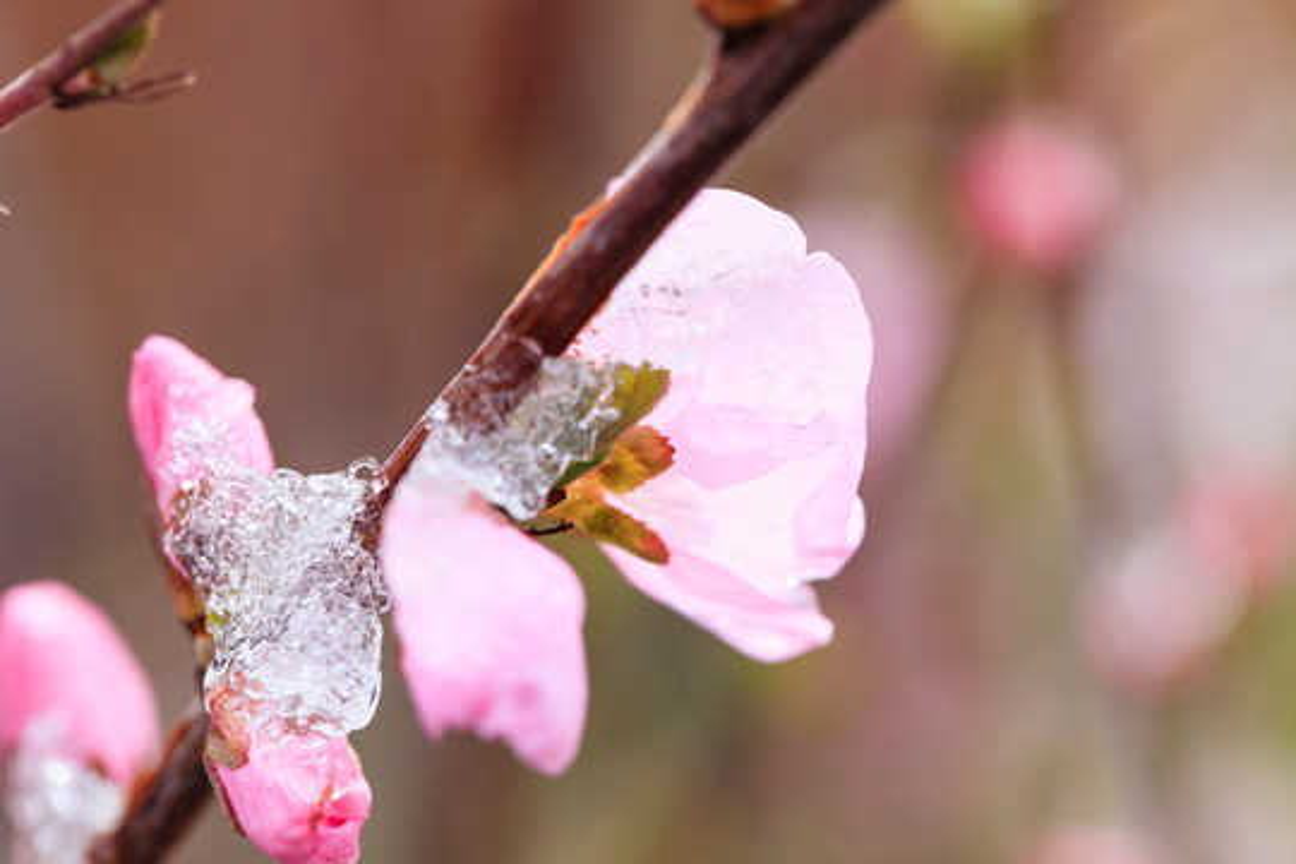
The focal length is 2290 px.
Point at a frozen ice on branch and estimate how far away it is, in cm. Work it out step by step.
Position in the image: (543, 433)
Edges: (421, 469), (668, 375)
Apparent span = √((668 − 421)² + (469 − 375)²) = 264 px
Physical span ≈ 1.3 cm
Distance = focal length × physical span / apparent span = 2290 × 1.3 / 264 = 11.3 cm
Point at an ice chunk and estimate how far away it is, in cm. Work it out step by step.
Position in the image: (289, 591)
Edges: (253, 471), (325, 733)
Apparent span = √((325 − 253)² + (733 − 471)²) = 272 px
Physical span ≈ 1.4 cm
Distance = focal length × physical span / apparent span = 2290 × 1.4 / 272 = 11.8 cm
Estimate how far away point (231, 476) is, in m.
0.119
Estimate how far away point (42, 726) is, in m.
0.156
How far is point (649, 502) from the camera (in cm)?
12.3
